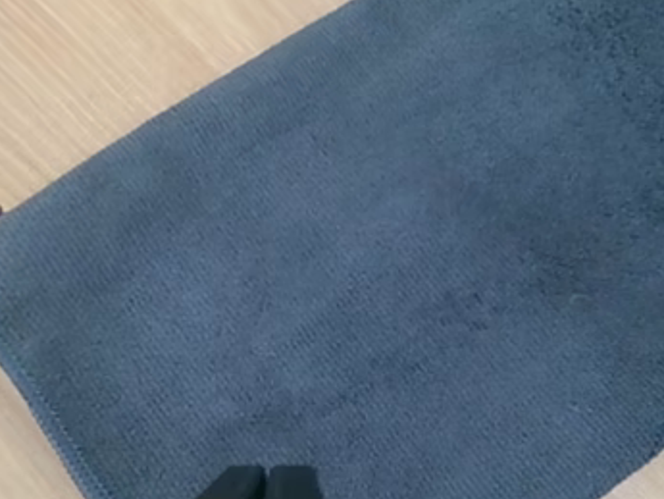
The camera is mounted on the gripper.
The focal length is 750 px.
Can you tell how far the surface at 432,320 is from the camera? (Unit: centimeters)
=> around 25.1 cm
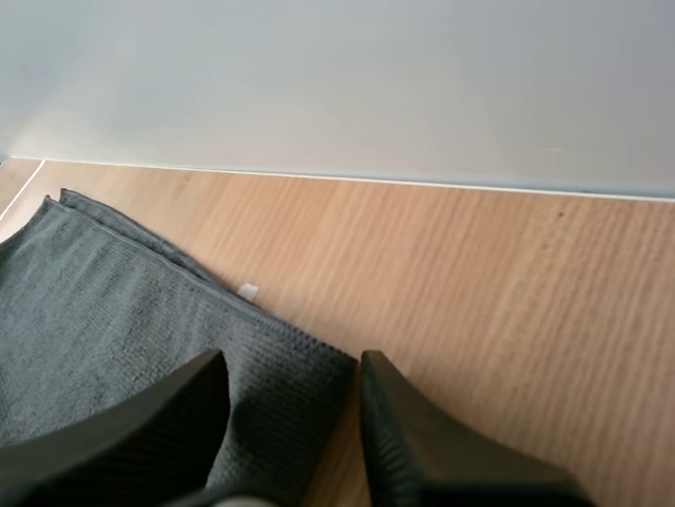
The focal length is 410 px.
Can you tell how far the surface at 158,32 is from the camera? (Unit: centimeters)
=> around 13.5 cm
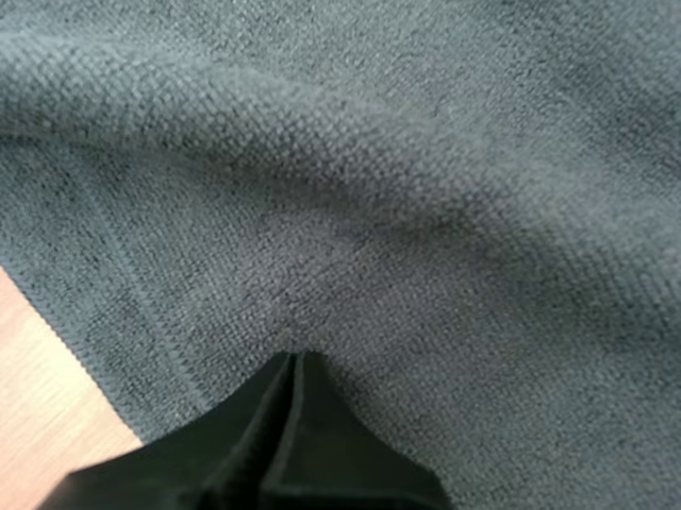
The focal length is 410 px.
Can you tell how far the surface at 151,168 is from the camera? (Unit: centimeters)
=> around 11.8 cm
